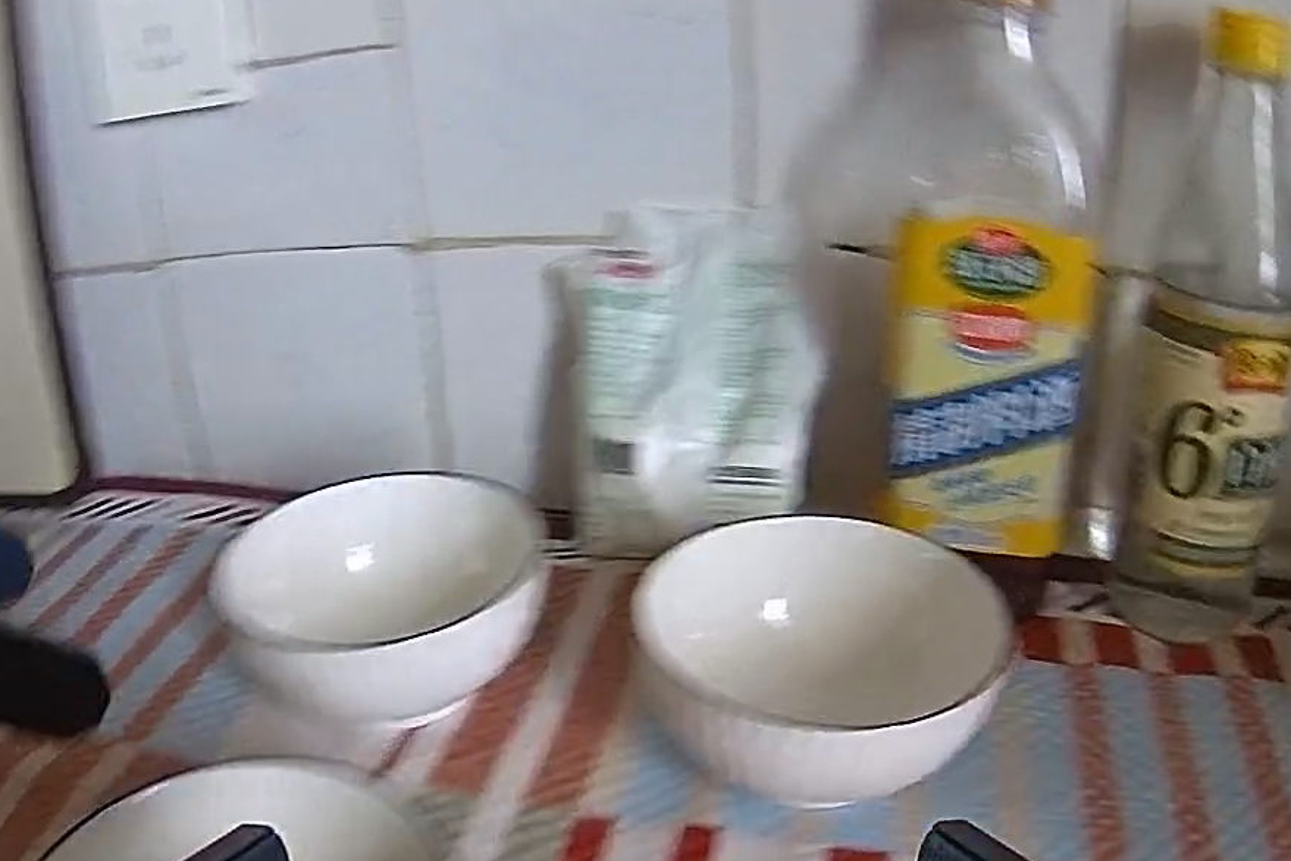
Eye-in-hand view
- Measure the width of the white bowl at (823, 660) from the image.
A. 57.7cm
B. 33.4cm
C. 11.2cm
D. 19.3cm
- C. 11.2cm
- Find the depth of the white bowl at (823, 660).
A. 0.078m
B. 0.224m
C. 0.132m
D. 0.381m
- D. 0.381m
